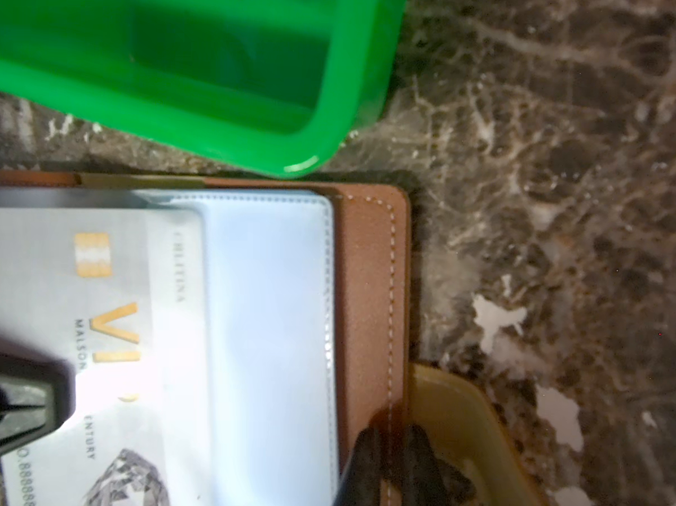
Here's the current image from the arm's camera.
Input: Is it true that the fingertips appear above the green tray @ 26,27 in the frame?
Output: No.
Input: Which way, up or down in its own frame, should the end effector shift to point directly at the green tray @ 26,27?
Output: Go up.
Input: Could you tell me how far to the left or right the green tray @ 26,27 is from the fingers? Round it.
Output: Something like 8 cm left.
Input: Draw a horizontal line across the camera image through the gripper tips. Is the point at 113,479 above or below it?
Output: In the camera image, the point at 113,479 is below the gripper tips.
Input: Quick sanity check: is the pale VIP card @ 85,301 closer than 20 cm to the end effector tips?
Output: yes
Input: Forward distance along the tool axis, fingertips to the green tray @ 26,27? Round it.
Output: 3 cm.
